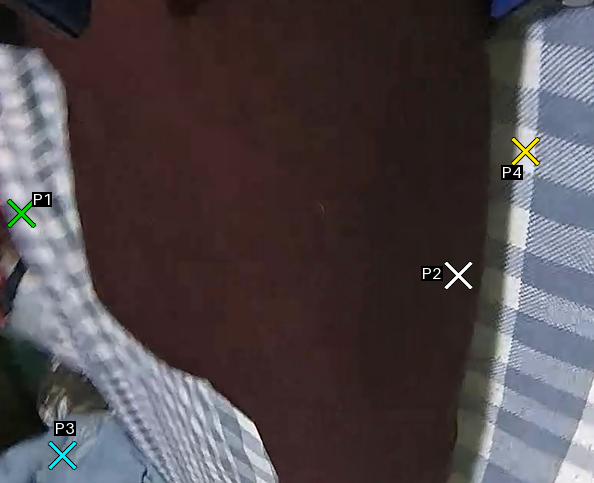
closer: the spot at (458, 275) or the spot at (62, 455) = spot at (458, 275)
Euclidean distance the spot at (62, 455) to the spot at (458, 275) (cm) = 108
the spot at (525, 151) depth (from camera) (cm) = 14
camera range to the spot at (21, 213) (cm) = 70
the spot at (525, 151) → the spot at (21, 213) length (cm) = 71
